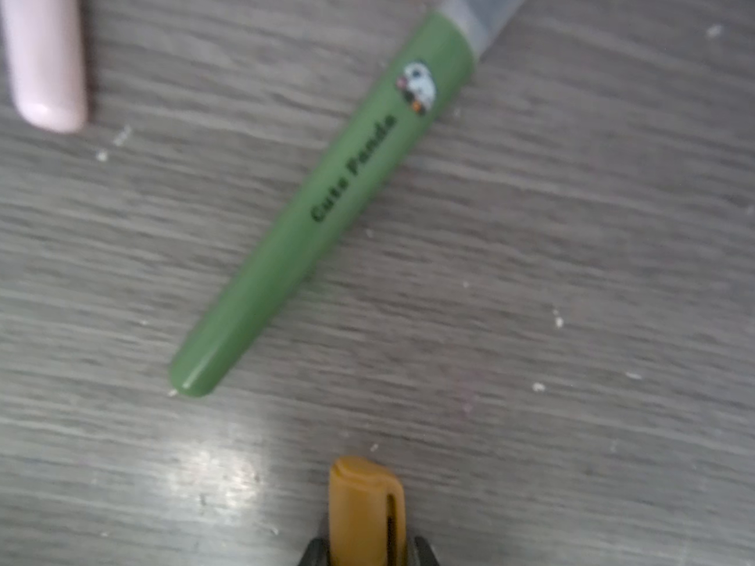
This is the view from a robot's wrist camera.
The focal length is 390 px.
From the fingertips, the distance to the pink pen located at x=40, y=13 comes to 12.0 cm.
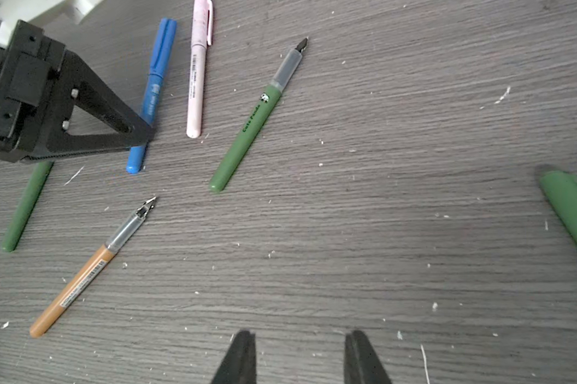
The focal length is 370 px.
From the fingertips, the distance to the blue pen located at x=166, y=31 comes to 32.3 cm.
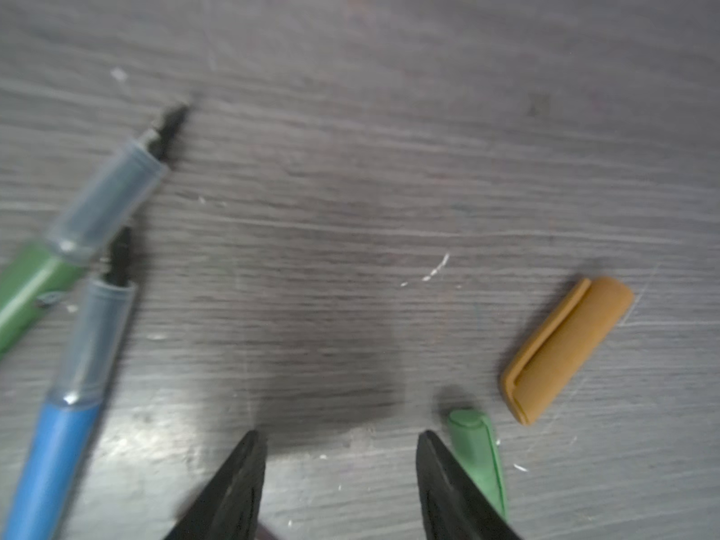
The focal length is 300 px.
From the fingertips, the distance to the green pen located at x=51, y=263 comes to 9.2 cm.
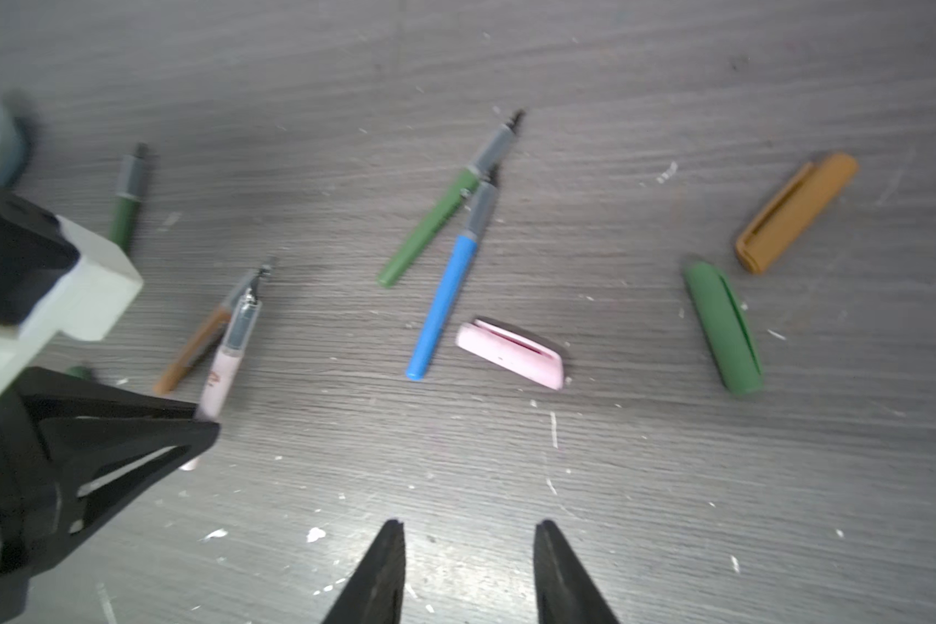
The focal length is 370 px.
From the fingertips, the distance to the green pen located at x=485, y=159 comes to 18.2 cm.
